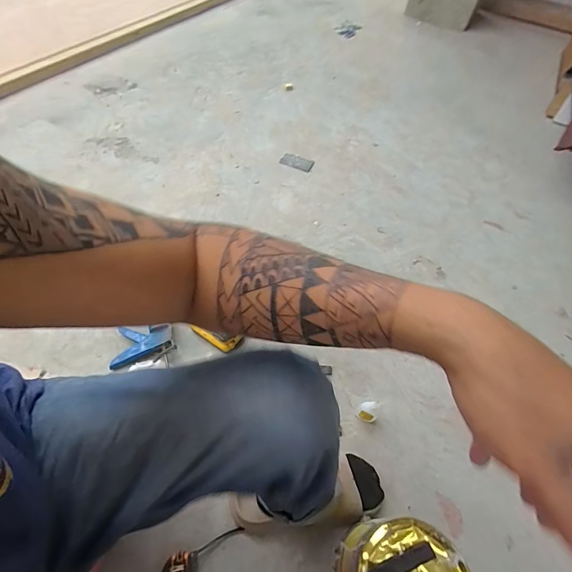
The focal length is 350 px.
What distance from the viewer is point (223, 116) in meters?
1.487

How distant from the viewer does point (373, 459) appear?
29.45 inches

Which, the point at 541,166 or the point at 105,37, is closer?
the point at 541,166

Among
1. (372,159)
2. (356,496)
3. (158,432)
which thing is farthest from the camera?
(372,159)

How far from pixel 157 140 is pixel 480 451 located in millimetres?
1455

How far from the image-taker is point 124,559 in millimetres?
624

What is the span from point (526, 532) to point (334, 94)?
5.528 feet

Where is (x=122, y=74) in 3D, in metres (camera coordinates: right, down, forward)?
(-0.739, -0.960, 1.573)

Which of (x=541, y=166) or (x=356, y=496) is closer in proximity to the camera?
(x=356, y=496)

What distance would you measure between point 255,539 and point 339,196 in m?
1.008

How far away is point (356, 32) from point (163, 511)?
251.9 centimetres

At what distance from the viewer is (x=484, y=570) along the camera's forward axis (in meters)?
0.670

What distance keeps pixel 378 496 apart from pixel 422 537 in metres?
0.185

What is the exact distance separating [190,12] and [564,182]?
211.9 centimetres

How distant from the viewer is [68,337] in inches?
32.85

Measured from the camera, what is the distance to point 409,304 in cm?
21.7

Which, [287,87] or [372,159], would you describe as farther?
[287,87]

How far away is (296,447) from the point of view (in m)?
0.305

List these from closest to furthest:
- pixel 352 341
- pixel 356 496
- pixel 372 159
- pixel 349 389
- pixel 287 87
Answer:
pixel 352 341 → pixel 356 496 → pixel 349 389 → pixel 372 159 → pixel 287 87

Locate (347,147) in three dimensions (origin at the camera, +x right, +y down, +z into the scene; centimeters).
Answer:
(25.0, -56.1, 141.1)

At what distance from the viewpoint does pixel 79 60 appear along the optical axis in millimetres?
1598

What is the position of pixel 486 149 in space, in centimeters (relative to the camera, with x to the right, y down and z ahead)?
(85.1, -58.2, 148.9)

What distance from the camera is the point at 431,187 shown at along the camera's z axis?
126.7 centimetres
